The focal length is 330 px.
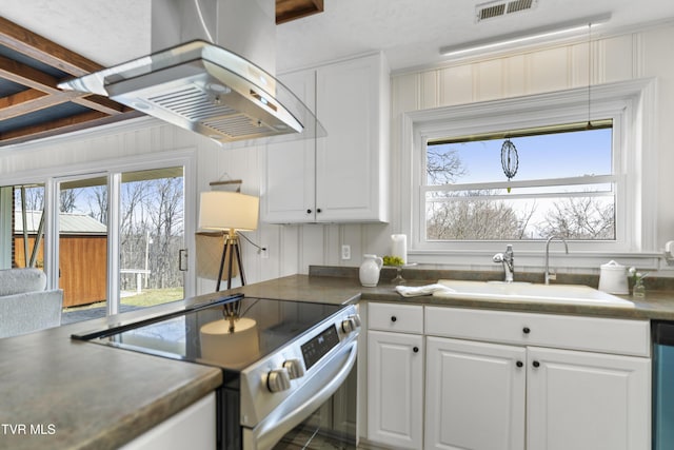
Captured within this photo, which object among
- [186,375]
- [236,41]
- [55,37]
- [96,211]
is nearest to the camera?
[186,375]

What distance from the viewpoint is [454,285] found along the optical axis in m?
2.04

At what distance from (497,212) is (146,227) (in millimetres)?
3261

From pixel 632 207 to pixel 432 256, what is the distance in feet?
3.85

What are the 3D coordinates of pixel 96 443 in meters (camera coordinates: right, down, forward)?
(-0.36, 0.33, 0.50)

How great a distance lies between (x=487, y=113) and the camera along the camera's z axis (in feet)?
7.16

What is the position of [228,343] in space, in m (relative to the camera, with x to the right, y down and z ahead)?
(-0.31, 0.34, 0.95)

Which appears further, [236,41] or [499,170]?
[499,170]

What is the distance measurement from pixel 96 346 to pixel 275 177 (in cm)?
159

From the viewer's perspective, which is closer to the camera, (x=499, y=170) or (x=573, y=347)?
(x=573, y=347)

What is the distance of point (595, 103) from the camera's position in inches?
78.4

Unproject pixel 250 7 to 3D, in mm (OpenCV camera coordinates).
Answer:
(-334, -834, 1263)

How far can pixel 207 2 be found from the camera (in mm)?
1104

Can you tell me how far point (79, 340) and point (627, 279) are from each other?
7.71ft

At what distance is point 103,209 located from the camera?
367 cm

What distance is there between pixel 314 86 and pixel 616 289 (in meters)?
2.09

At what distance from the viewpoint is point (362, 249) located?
94.3 inches

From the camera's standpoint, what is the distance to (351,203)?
6.91ft

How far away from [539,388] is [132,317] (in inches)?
68.0

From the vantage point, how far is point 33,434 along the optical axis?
0.49 metres

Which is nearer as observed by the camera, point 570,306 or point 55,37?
point 570,306

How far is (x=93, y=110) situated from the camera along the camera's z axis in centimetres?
318

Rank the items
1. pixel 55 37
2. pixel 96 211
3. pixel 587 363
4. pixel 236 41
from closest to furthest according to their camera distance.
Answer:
pixel 236 41 → pixel 587 363 → pixel 55 37 → pixel 96 211
